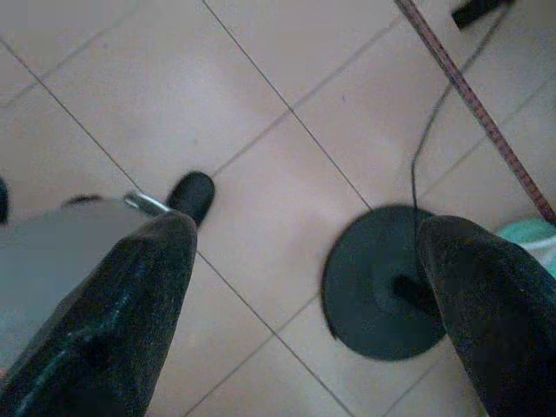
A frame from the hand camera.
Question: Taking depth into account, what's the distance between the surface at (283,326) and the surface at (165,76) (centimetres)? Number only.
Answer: 50.3

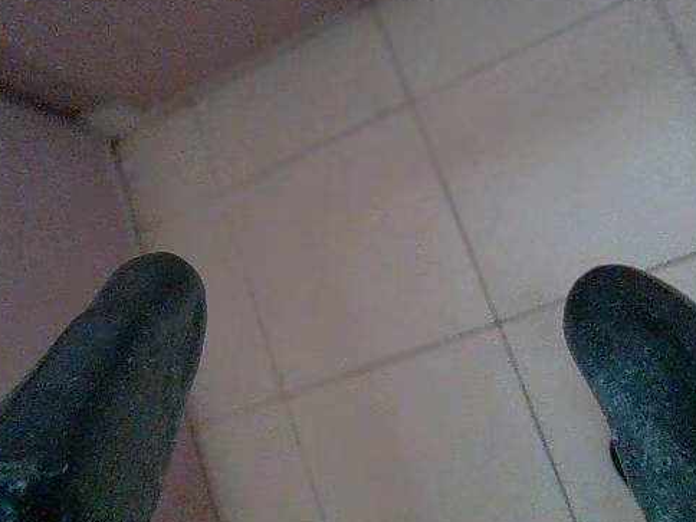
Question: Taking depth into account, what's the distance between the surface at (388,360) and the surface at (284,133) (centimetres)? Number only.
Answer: 33.9

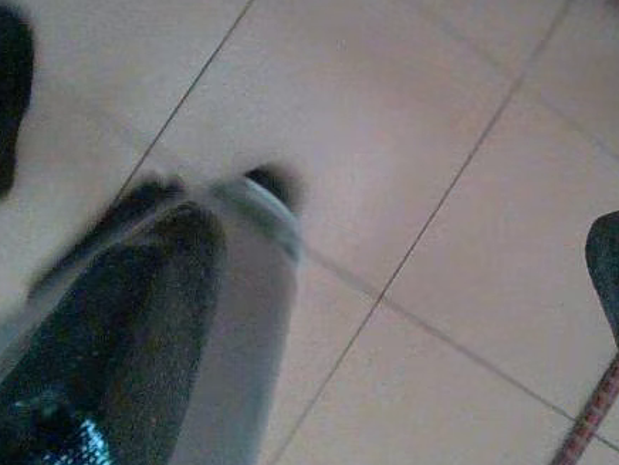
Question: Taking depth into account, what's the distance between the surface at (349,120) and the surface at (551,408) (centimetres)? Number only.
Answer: 41.4

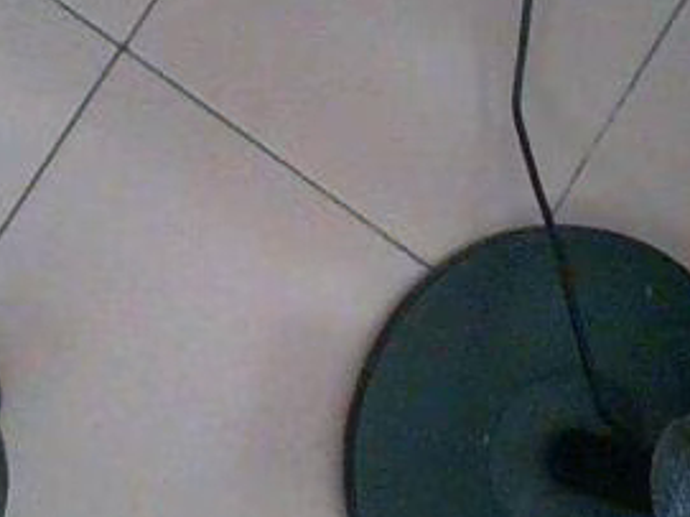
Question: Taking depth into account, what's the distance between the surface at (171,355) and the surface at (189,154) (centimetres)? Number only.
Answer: 12.7

